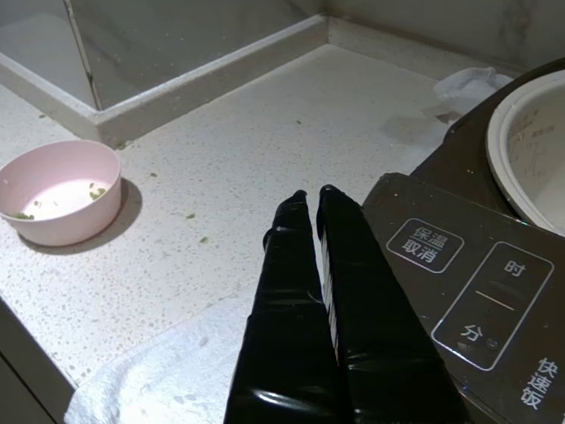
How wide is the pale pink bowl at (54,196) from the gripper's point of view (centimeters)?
11.9 centimeters

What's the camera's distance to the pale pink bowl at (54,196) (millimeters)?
515 millimeters

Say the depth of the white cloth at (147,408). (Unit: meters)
0.332 meters

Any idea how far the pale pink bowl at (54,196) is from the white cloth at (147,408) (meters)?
0.286 meters

